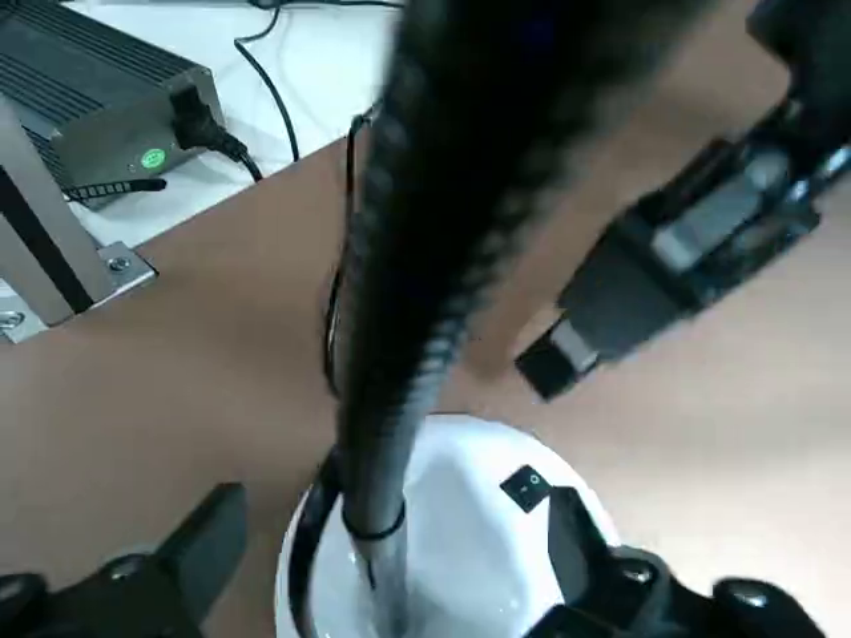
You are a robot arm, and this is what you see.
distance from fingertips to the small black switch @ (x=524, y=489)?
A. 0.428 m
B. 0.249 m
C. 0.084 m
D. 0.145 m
C.
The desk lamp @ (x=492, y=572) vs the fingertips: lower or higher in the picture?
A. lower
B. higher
A.
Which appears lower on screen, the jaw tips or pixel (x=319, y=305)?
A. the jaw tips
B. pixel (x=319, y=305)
A.
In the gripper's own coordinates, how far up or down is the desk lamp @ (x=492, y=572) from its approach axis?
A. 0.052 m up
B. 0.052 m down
B.
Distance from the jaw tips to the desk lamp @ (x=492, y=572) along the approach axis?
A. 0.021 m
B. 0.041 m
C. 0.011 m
B.
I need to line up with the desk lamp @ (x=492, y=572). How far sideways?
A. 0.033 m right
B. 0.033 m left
A.
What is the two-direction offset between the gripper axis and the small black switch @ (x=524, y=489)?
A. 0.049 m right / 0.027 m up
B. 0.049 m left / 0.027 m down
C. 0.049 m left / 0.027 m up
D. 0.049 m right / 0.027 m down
D.
